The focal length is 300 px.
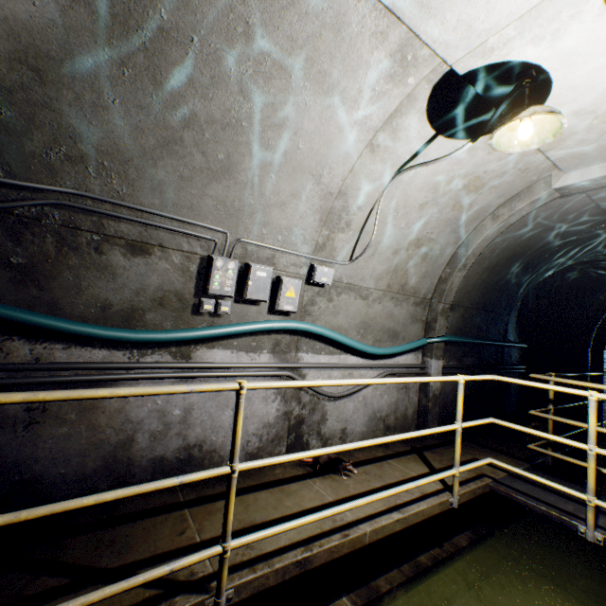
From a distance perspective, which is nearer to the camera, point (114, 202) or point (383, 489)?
point (114, 202)

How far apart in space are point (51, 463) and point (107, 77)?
2950 mm

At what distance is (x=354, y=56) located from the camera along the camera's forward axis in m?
2.37

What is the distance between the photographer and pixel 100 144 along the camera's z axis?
2309mm

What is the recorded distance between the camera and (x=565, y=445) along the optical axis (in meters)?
5.15

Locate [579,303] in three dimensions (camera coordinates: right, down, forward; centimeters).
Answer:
(796, 1, 871)

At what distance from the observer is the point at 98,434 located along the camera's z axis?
2617mm

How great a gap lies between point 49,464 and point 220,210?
2.57 metres

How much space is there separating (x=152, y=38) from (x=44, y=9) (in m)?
0.58

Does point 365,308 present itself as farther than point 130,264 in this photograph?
Yes

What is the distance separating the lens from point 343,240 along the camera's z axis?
380 cm

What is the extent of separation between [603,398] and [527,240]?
3.37 meters

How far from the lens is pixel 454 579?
3160 millimetres

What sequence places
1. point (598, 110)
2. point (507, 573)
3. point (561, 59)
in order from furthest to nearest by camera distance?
point (507, 573), point (598, 110), point (561, 59)

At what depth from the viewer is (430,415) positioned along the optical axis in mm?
4895

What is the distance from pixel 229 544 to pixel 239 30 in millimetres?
3369

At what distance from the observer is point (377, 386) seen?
14.9 feet

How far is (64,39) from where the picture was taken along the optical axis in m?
1.91

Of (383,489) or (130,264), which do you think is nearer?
(130,264)

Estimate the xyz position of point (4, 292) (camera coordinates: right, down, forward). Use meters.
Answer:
(-2.20, -0.08, 2.23)

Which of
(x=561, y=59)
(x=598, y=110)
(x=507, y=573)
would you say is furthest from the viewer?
(x=507, y=573)

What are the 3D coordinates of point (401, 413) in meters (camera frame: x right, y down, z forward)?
(1.58, 1.76, 4.84)

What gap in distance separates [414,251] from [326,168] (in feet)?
6.60
